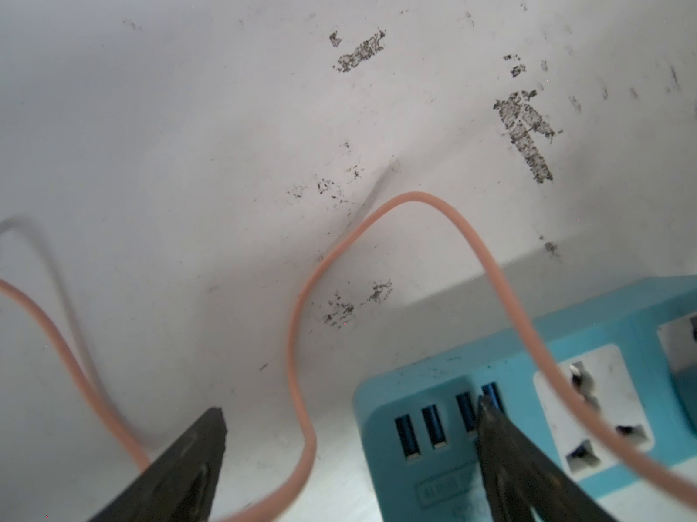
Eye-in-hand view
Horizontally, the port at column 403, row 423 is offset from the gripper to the right.
